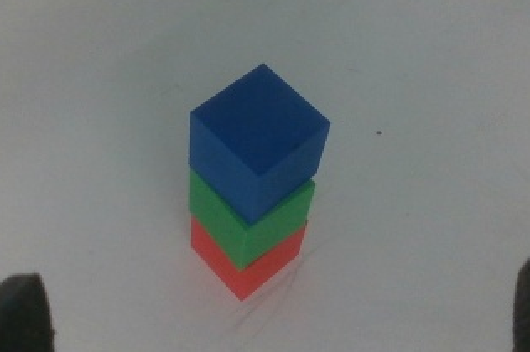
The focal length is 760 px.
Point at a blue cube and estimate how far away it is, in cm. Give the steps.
Pixel: (257, 129)
Edges: (210, 184), (299, 95)
Span in pixels = sqrt((299 - 210)**2 + (184 - 95)**2) = 126 px
Real span ~ 6.4 cm
Distance = focal length * real span / span in pixels = 760 * 6.4 / 126 = 38.6 cm
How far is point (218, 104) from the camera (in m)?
0.361
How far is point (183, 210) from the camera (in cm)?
52.0
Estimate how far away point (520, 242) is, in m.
0.516
